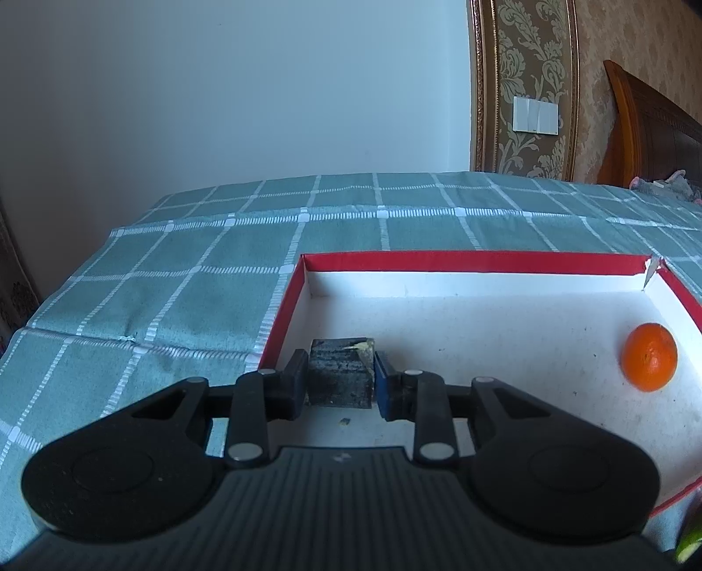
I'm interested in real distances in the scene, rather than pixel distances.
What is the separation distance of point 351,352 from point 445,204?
0.302 meters

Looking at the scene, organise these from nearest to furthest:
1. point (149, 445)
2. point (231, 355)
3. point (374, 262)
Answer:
1. point (149, 445)
2. point (231, 355)
3. point (374, 262)

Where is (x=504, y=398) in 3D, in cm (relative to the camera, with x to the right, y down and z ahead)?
(4.7, 3.5, 8.1)

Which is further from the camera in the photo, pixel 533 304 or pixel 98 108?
pixel 98 108

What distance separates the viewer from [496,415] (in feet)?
0.231

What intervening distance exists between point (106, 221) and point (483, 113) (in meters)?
0.931

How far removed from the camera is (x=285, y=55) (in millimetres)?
563

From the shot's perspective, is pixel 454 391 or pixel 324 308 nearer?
pixel 454 391

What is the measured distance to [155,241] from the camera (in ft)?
1.180

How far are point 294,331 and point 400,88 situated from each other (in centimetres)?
66.5

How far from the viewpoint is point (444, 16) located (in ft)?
1.832

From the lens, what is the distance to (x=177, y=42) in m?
0.490

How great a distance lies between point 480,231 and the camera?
1.062 ft

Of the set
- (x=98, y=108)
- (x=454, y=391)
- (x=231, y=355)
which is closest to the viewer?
(x=454, y=391)

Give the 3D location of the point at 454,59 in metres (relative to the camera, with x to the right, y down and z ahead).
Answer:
(0.263, -0.504, 0.604)

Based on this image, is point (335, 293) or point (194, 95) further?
point (194, 95)

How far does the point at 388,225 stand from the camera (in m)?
0.343

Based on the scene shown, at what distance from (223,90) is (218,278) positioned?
51.3cm

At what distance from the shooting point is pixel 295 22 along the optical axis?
52.5cm

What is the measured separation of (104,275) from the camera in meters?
0.302

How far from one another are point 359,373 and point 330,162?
2.131 ft

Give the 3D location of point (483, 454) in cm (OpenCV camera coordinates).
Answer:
(2.9, 3.7, 5.6)

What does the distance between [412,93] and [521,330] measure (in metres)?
0.655
